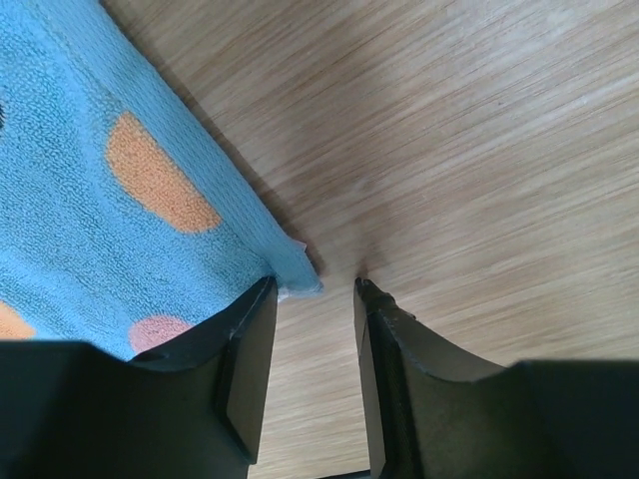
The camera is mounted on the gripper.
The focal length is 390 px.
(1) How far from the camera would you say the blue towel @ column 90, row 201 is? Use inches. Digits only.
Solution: 5.3
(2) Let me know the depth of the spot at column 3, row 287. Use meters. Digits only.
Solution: 0.166
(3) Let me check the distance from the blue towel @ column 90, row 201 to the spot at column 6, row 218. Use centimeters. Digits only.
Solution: 3.8
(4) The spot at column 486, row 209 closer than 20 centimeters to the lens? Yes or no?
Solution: Yes
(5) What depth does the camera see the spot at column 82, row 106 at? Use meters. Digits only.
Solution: 0.113
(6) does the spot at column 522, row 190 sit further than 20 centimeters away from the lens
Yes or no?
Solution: No
